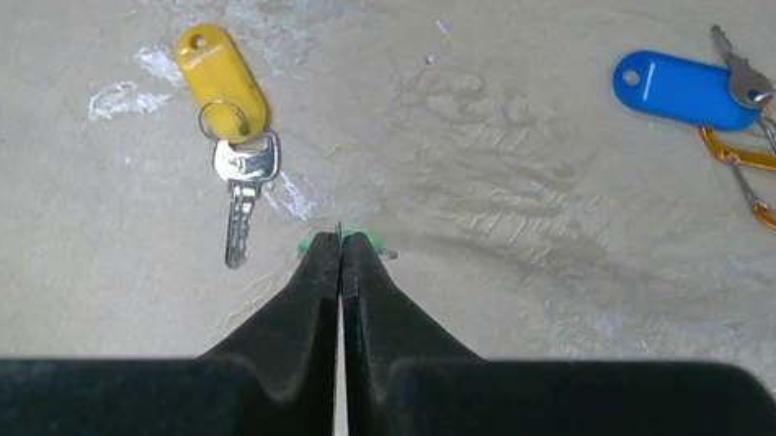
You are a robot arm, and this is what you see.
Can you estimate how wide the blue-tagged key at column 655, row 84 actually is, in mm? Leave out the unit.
20

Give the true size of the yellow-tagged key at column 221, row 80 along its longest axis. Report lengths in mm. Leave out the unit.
48

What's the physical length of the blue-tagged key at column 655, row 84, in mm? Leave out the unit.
41

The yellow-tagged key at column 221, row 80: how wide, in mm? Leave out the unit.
23

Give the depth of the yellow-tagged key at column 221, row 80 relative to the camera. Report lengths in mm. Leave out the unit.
240

